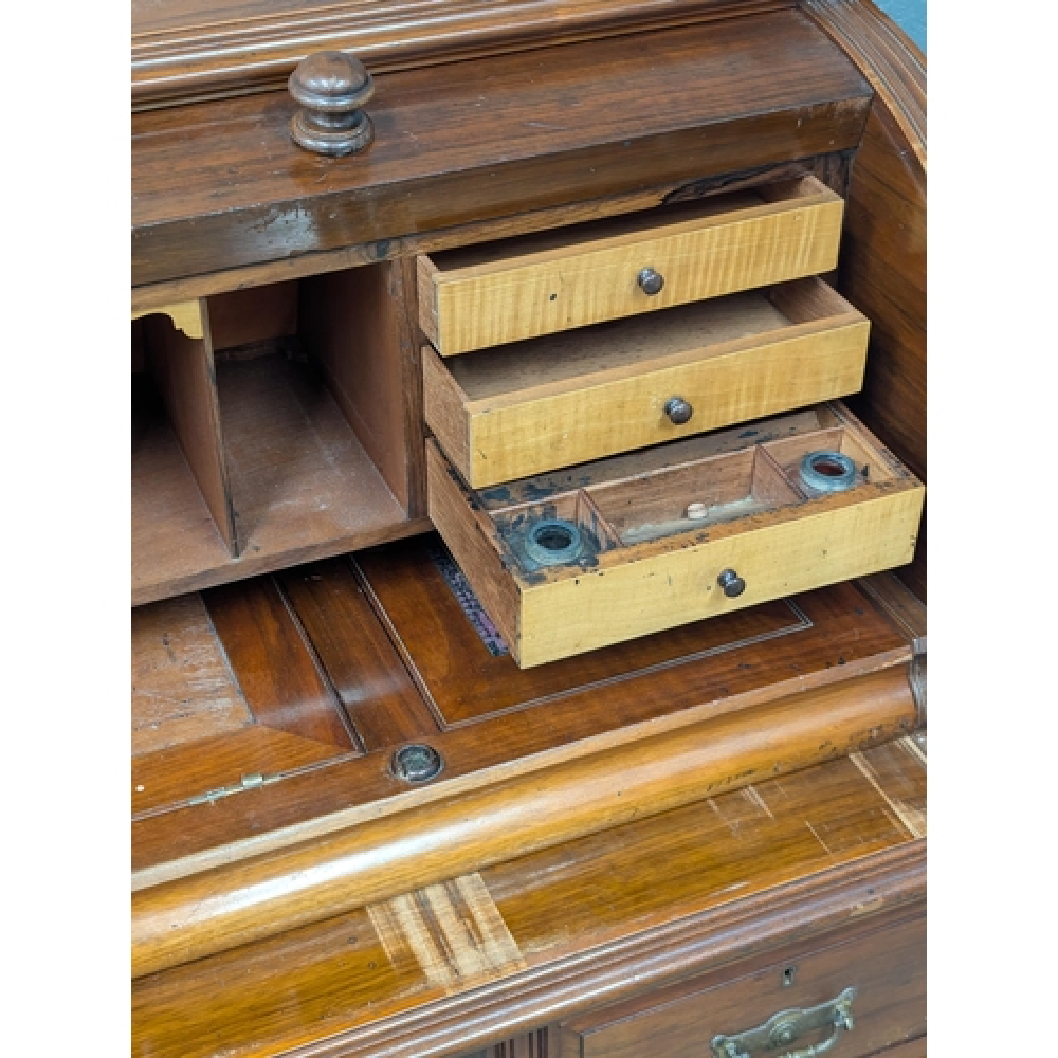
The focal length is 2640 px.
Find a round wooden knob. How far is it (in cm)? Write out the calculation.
Position in the image: (331, 104)
Edge pixels: (326, 51), (335, 153)
Size in the image = √((335 - 326)² + (153 - 51)²) = 102 px
Physical size ≈ 6.0 cm
Depth = focal length × physical size / size in the image = 2640 × 6.0 / 102 = 155.3 cm
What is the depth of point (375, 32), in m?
1.630
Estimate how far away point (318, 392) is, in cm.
183.7
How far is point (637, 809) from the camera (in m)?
1.664
